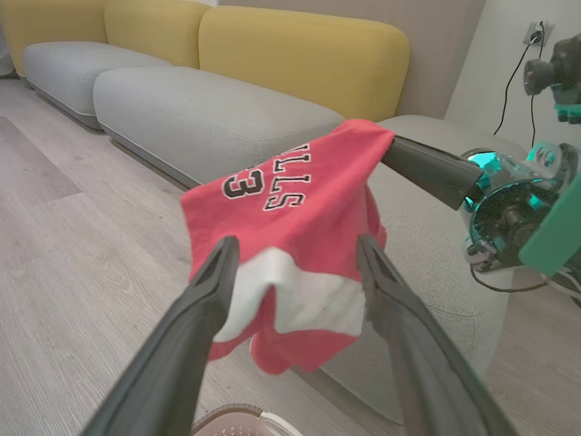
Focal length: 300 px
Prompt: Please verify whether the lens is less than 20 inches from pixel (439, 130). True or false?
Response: False.

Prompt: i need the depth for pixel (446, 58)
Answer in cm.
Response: Looks like 116.8 centimeters.

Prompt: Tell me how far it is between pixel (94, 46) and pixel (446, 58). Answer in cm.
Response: approx 212.7 centimeters

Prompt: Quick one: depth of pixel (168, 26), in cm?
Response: Roughly 179.5 centimeters.

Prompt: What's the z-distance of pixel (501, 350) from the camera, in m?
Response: It's roughly 0.739 meters from the lens.

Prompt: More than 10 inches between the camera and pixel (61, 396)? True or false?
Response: True.

